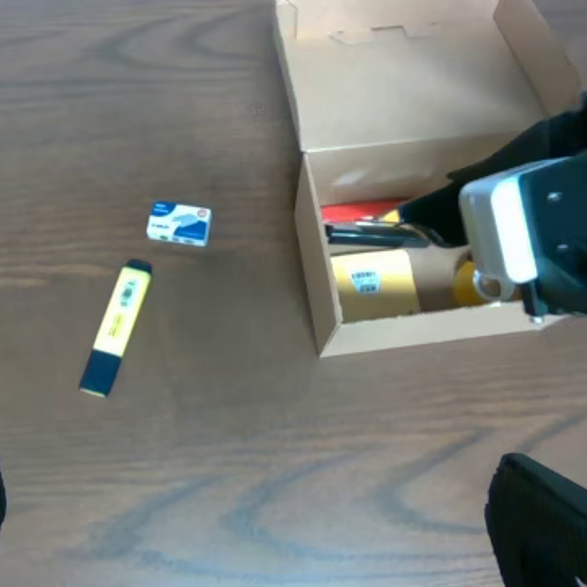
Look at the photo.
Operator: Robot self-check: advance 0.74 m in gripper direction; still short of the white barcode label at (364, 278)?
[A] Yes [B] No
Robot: [B] No
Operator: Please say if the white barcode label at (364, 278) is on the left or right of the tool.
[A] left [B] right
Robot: [B] right
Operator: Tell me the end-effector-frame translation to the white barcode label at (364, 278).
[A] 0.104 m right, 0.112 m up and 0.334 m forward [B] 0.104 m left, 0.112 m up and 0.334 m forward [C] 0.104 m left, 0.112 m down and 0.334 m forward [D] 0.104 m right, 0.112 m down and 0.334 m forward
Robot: [D] 0.104 m right, 0.112 m down and 0.334 m forward
